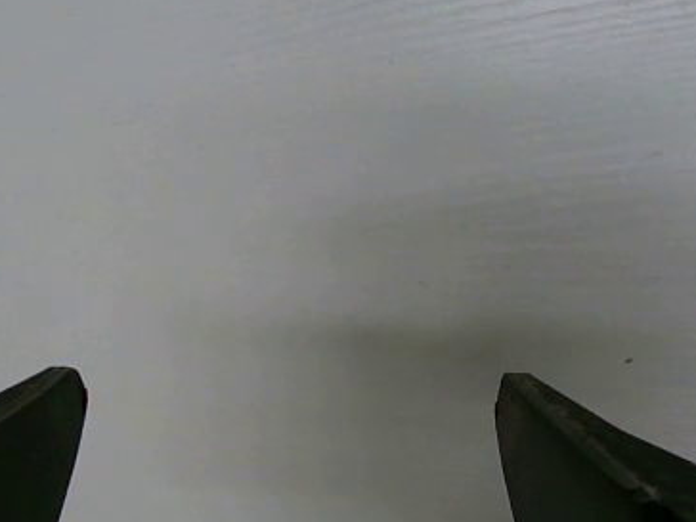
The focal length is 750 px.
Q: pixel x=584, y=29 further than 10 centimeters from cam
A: Yep
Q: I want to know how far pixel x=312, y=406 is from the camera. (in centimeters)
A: 28.9
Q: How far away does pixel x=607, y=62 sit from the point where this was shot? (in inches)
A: 9.0
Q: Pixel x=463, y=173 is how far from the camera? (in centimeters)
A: 25.1
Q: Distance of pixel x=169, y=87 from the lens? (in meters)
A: 0.278
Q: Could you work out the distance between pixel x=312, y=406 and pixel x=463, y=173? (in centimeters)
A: 10.7
